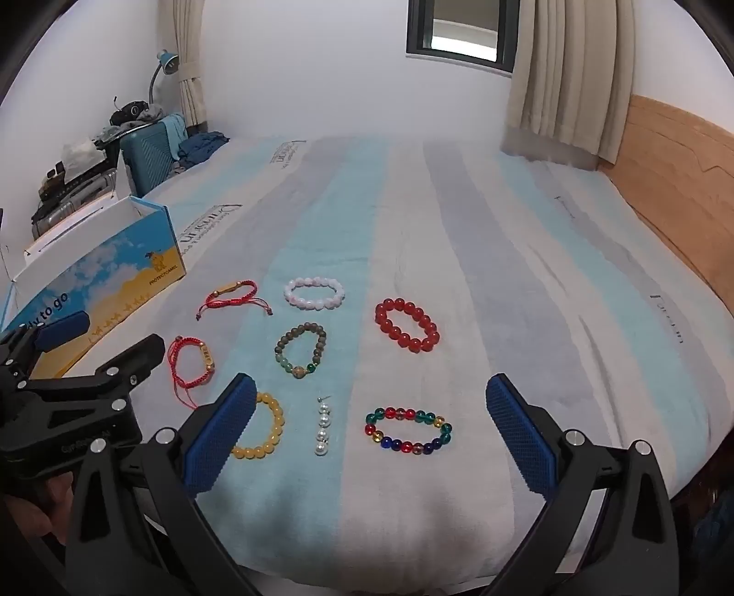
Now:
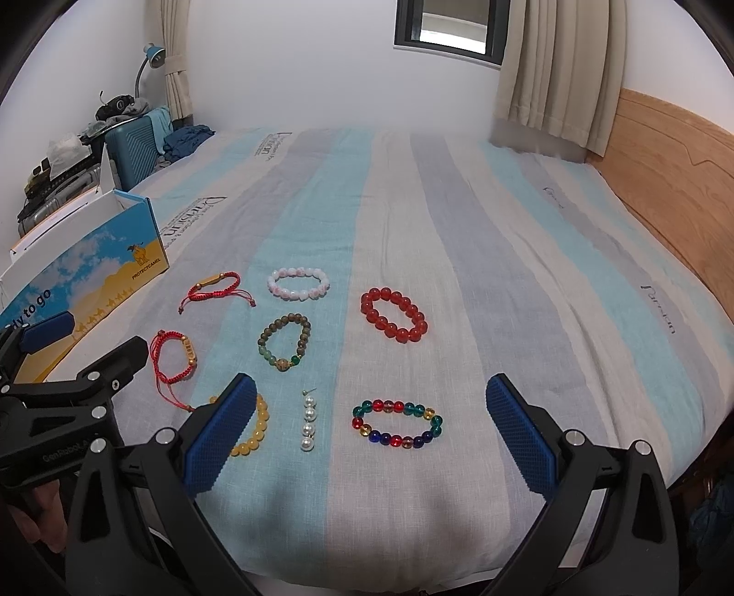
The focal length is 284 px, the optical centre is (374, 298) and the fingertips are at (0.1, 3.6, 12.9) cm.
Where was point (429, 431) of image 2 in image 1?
[439, 439]
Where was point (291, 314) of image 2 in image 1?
[307, 323]
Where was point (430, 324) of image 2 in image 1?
[442, 335]
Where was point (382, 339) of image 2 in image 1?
[395, 349]
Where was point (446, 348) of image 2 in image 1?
[457, 358]
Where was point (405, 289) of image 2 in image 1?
[419, 300]
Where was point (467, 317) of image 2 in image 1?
[478, 329]
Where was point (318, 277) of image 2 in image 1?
[334, 287]
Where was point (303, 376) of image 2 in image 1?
[319, 383]
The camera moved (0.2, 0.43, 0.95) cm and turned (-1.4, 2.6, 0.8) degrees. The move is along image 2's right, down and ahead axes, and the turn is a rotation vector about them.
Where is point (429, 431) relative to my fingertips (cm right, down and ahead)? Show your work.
Match in image 1: (439, 439)
Lens distortion: too large to triangulate
Estimated depth ≈ 22.0 cm
Right of the camera ≈ 4.7 cm
Down from the camera ≈ 11.4 cm
Offset = (right, down, depth) − fingertips = (4.7, 11.4, 22.0) − (0.1, 3.6, 12.9) = (4.6, 7.8, 9.1) cm
If I closed now, would that point be between the fingertips? no
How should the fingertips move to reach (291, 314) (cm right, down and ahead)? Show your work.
Match in image 1: (307, 323)
Lens distortion: small
Without the rotation = (307, 323) rotated by (1.4, -2.6, -0.8) degrees = (294, 317)
Disparity in x = 294 − 291 = 3 px, too small to triangulate
Estimated depth ≈ 29.6 cm
Right of the camera ≈ -9.0 cm
Down from the camera ≈ 1.7 cm
Offset = (right, down, depth) − fingertips = (-9.0, 1.7, 29.6) − (0.1, 3.6, 12.9) = (-9.1, -1.9, 16.7) cm
If I closed now, would that point be between the fingertips? no
